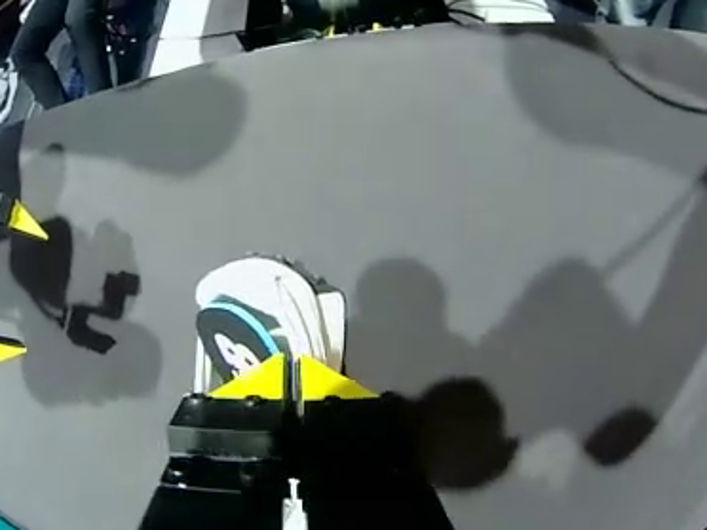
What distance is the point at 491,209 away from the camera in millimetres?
322

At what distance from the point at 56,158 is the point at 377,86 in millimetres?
417

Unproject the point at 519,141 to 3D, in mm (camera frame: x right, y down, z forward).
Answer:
(153, -106, 330)

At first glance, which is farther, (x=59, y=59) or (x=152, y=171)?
(x=59, y=59)

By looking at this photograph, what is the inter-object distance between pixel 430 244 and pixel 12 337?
1.629ft

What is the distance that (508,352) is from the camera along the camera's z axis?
0.299m

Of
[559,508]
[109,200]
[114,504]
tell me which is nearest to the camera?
[559,508]

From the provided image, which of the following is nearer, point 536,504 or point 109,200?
point 536,504

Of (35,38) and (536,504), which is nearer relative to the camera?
(536,504)

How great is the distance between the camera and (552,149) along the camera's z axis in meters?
0.324

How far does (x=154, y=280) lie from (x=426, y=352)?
0.255m

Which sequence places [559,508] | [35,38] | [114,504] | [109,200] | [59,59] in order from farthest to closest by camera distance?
[59,59]
[35,38]
[109,200]
[114,504]
[559,508]

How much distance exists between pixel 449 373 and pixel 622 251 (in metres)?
0.185

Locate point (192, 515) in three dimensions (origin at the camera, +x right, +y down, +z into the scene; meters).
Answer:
(-0.027, 0.047, 0.058)

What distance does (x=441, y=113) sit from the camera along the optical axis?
13.59 inches

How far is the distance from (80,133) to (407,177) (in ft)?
1.343

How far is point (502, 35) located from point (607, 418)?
381 millimetres

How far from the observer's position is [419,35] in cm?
36.6

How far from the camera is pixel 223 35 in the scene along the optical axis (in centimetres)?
67.0

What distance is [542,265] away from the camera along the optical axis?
0.308 metres

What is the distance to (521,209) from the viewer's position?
319 millimetres

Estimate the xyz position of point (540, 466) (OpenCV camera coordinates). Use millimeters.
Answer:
(155, 169, 275)

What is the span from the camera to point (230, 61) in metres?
0.395
